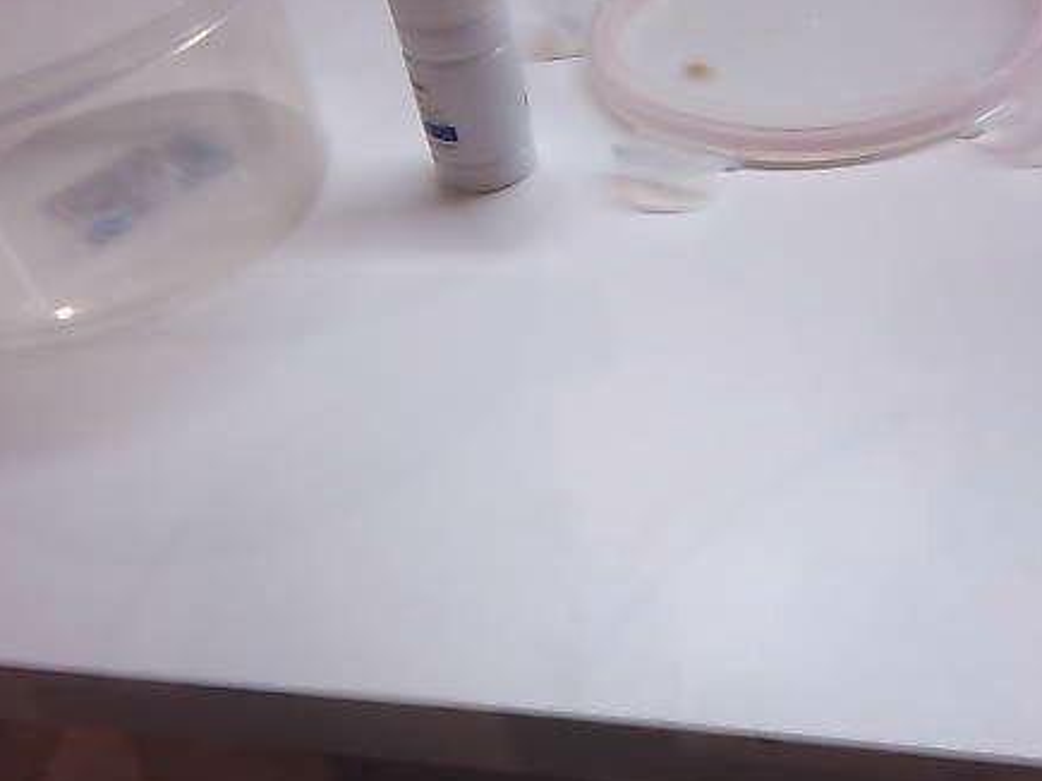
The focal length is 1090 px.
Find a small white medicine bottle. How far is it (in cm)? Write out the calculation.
Position in the image: (465, 70)
Edges: (412, 85), (521, 54)
Span in the image = sqrt((521 - 412)^2 + (85 - 54)^2) = 113 px
Real span: about 3.2 cm
Depth = focal length * real span / span in the image = 1090 * 3.2 / 113 = 30.9 cm
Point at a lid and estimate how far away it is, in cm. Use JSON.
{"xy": [825, 34], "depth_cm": 36.6}
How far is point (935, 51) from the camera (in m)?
0.35
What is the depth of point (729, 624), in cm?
20.9
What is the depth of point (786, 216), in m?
0.30
